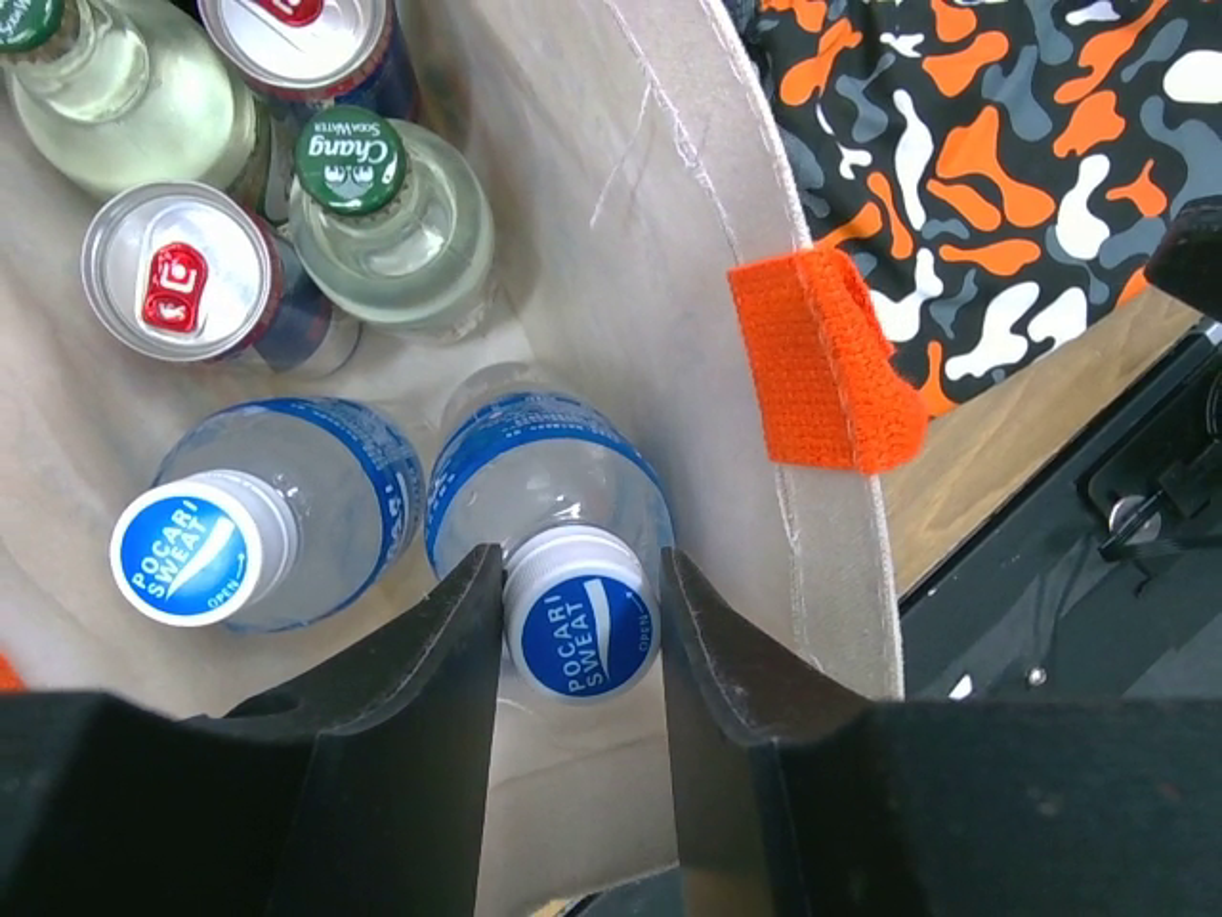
Jaw opening for the green-capped bottle at <388, 209> in inches?
Answer:
about 2.4 in
How far away does the green-capped bottle at <388, 209> sit from the point where this was shot in inches?
Answer:
about 7.5 in
In the actual world, the can at <188, 276> is how far from the green-capped bottle at <388, 209> in inches?
Answer:
about 2.8 in
